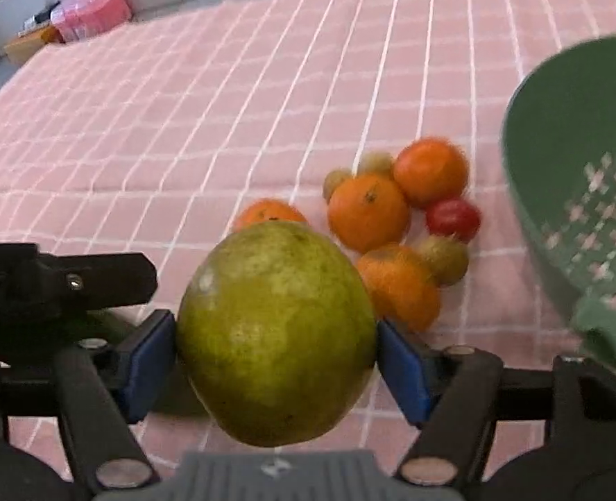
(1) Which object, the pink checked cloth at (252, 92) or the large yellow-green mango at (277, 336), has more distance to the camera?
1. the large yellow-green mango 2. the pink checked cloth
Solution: 2
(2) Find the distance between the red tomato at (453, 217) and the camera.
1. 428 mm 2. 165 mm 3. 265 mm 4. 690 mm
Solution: 3
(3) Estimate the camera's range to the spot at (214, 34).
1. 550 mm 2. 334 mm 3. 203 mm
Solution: 1
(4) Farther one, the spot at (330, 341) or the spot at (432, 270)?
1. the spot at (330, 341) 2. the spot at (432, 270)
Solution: 2
